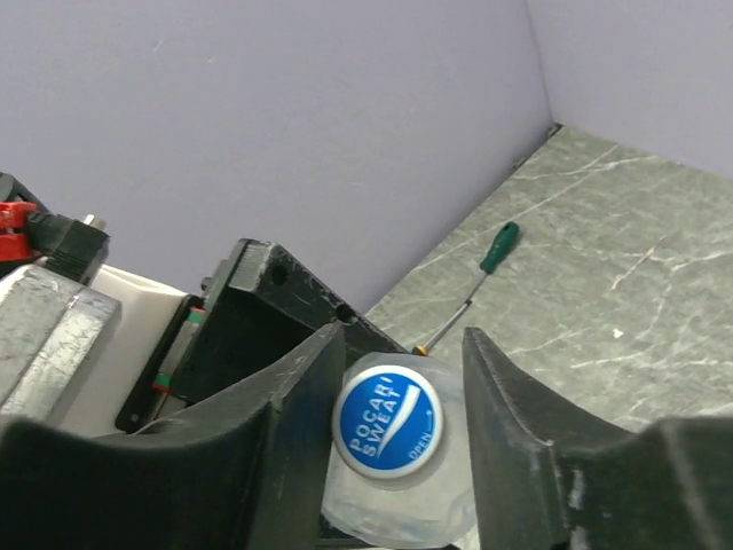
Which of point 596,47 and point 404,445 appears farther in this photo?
point 596,47

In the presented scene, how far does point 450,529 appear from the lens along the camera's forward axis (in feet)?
0.53

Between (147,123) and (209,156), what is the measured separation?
0.238 ft

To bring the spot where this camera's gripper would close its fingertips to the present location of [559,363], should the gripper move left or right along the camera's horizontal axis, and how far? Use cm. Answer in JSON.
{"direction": "right", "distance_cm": 22.6}

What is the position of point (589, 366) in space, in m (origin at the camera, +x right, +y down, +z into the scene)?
(0.265, 0.109, 0.566)

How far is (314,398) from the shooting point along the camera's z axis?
107 millimetres

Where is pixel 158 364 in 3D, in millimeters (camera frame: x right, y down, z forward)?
(-71, 31, 179)

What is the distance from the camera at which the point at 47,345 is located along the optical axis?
0.12m

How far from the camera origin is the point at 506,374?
99 millimetres

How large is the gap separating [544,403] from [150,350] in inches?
5.53

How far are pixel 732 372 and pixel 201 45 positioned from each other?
666mm

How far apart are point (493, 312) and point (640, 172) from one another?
30.4cm

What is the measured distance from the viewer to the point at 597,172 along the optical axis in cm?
73.2

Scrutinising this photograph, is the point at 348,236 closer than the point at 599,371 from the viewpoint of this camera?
No

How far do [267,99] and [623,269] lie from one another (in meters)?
0.50

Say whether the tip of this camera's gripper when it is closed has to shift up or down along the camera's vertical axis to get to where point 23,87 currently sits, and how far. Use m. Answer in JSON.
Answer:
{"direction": "up", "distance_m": 0.194}

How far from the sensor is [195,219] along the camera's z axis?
0.63 metres

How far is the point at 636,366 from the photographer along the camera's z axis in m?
0.54

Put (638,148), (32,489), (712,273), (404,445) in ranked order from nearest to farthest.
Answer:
(32,489) → (404,445) → (712,273) → (638,148)

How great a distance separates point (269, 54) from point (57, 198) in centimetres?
27.5

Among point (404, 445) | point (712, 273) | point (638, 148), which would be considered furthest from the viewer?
point (638, 148)

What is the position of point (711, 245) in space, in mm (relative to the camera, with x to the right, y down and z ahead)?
(430, -36, 572)

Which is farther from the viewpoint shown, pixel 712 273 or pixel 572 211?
pixel 572 211

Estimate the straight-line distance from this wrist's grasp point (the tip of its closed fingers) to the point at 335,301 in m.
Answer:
0.06

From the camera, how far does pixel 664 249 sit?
1.976 ft

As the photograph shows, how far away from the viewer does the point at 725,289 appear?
53.4 centimetres

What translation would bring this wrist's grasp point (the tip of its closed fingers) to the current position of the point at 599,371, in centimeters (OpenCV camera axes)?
(26.3, 9.6, 40.8)
